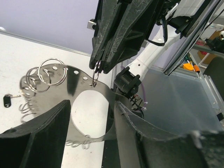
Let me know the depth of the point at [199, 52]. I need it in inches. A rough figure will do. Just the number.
103
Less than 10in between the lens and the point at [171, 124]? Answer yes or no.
no
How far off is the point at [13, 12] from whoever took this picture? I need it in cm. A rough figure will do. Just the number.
71
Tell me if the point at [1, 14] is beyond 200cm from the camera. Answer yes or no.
no
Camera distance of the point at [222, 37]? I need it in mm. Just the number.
1266
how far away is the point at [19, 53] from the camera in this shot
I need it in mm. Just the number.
656
